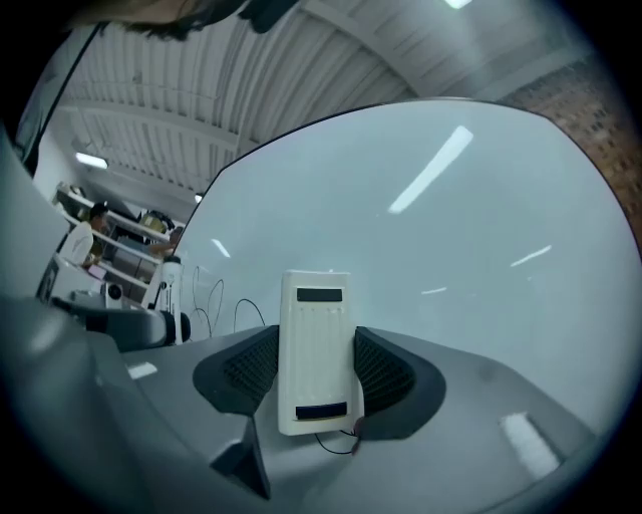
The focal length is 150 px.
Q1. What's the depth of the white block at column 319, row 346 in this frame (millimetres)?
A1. roughly 88 mm

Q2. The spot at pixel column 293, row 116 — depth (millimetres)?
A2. roughly 1186 mm

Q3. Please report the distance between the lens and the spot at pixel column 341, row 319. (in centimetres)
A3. roughly 9.3 cm

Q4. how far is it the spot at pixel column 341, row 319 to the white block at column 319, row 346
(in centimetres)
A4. roughly 2.3 cm

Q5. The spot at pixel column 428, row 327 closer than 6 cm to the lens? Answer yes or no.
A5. no

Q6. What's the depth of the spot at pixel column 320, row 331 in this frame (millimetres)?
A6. roughly 90 mm

